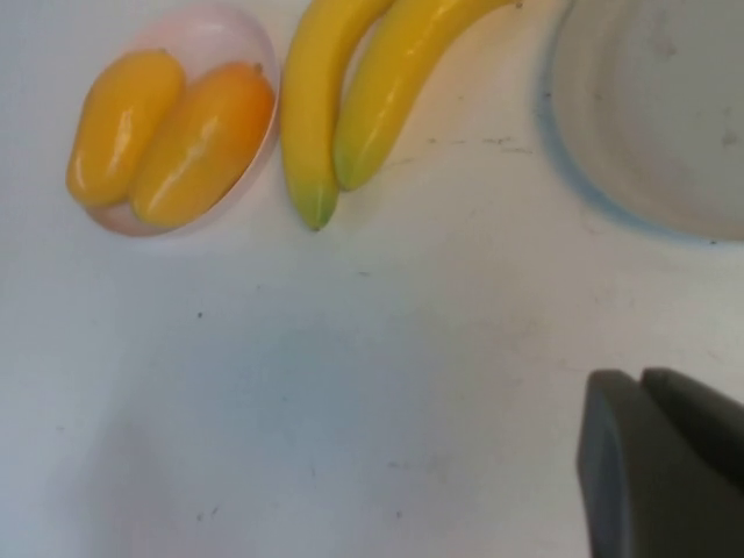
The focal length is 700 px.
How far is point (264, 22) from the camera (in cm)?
51.4
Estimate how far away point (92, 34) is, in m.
0.61
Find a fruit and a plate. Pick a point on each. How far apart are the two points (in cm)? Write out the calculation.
Fruit: pixel (135, 92), depth: about 47.2 cm
Plate: pixel (649, 70), depth: about 37.2 cm
Difference across the image: about 30.2 cm
Depth difference = 47.2 - 37.2 = 10.0 cm
Total distance = sqrt(difference across the image^2 + depth difference^2) = sqrt(30.2^2 + 10.0^2) = 31.8 cm
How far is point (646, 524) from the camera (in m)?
0.07
